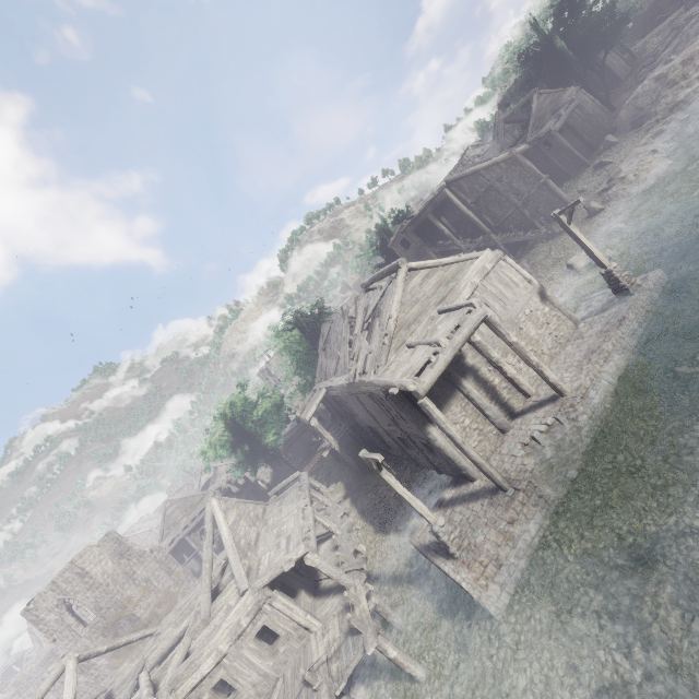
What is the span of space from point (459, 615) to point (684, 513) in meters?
7.61

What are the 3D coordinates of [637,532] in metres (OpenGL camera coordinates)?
(7.92, -5.03, -9.62)

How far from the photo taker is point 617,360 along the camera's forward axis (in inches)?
557

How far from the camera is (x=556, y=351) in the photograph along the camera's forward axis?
1714 centimetres

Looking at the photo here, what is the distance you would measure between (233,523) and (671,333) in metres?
20.5

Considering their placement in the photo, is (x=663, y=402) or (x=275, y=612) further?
(x=275, y=612)

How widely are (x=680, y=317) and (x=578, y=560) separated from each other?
34.3ft

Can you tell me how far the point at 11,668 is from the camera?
64.4 metres

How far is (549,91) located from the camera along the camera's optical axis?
3484cm

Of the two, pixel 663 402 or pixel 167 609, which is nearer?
pixel 663 402

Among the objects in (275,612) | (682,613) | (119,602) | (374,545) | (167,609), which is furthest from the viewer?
(167,609)

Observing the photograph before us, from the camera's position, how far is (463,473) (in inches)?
573

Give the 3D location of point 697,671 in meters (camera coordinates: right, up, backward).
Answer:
(6.90, -6.38, -6.93)

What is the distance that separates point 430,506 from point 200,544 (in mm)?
24553

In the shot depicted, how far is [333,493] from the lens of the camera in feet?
79.8

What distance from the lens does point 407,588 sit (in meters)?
14.8

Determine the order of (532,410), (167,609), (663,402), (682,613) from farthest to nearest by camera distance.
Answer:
(167,609) → (532,410) → (663,402) → (682,613)

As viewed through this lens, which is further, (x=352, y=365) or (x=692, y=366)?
(x=352, y=365)

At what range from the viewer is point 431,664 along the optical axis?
11.6m

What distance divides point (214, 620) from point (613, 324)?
21.8 m

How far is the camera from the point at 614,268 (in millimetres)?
16047

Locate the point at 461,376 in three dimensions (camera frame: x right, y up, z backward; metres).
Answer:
(4.89, -1.17, -15.27)

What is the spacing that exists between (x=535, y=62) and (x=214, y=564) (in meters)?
57.2
